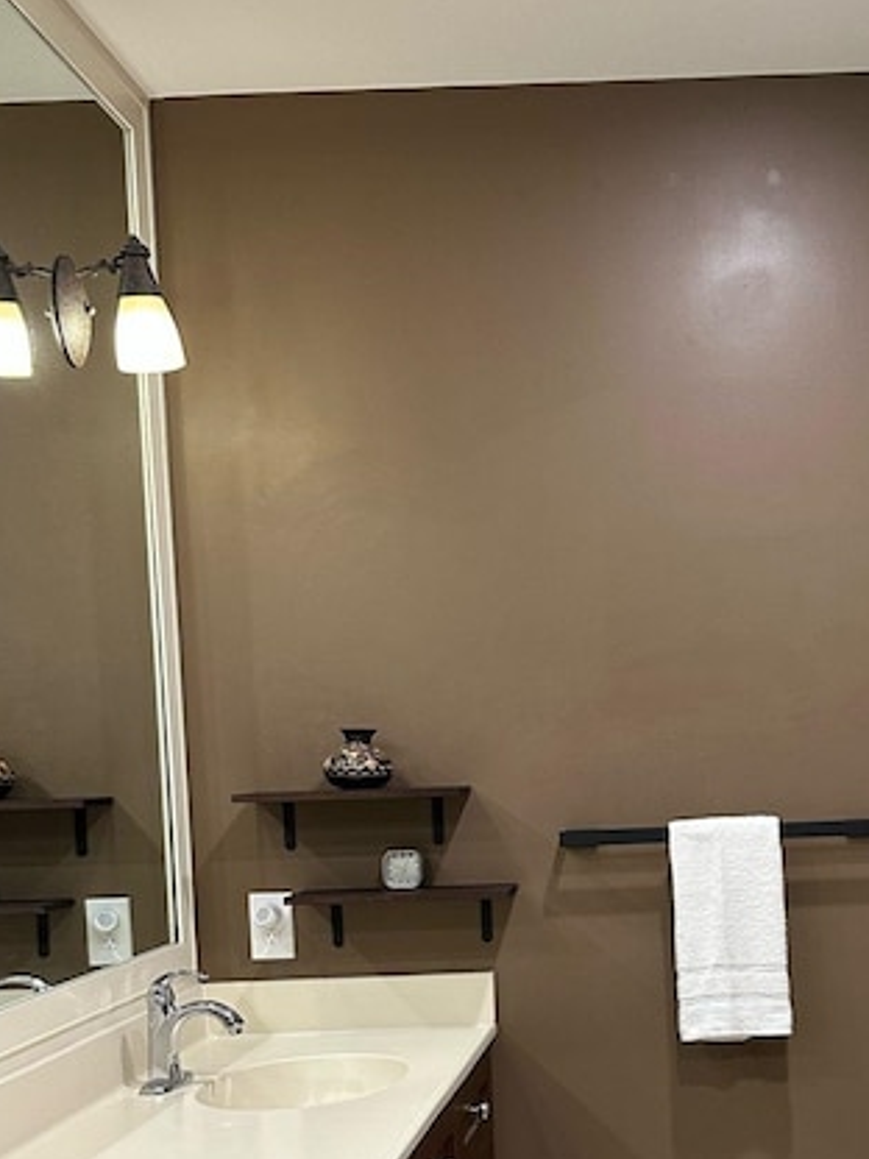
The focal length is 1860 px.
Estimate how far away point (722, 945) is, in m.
3.283
